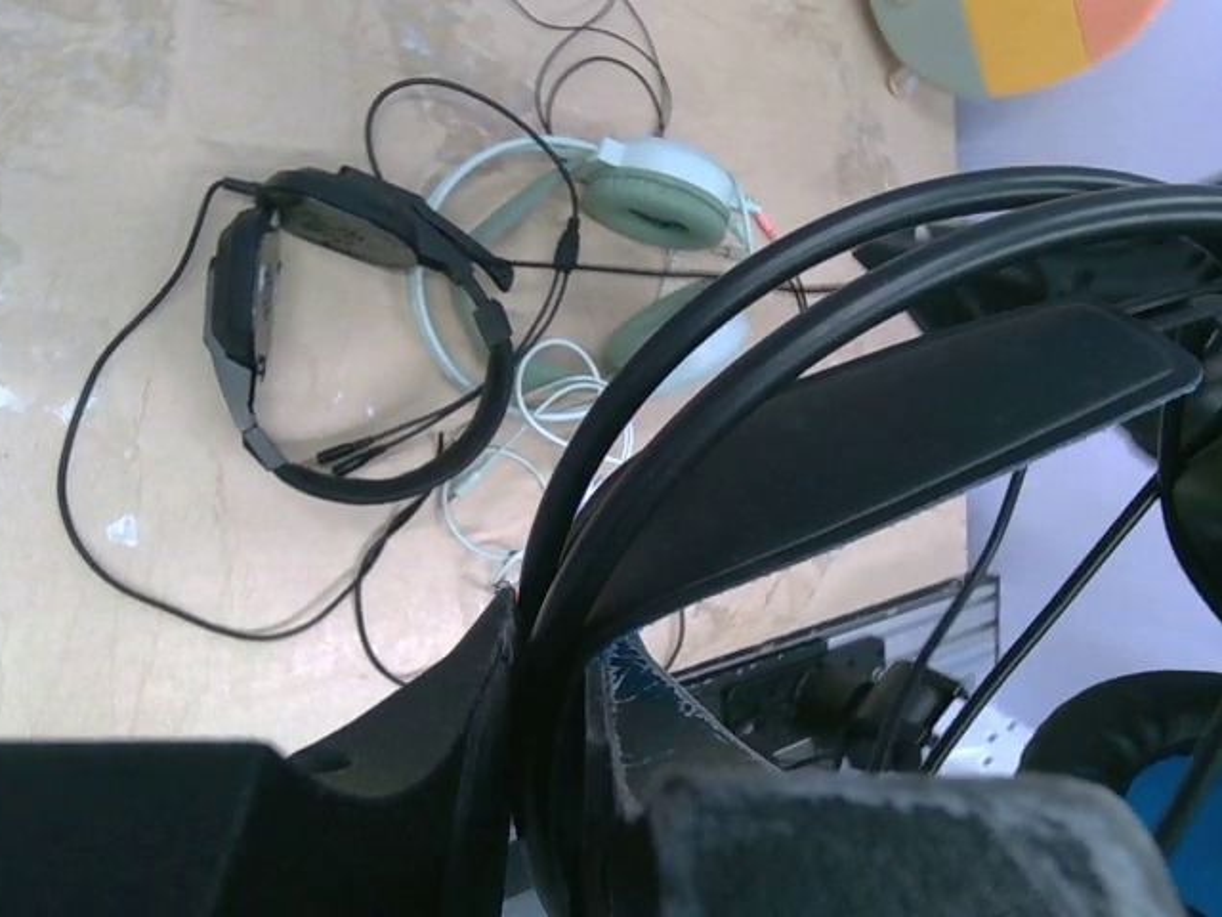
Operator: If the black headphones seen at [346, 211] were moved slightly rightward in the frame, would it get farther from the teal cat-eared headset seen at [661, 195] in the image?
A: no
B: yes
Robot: A
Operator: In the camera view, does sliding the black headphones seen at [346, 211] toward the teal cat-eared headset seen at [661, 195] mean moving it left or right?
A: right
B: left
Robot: A
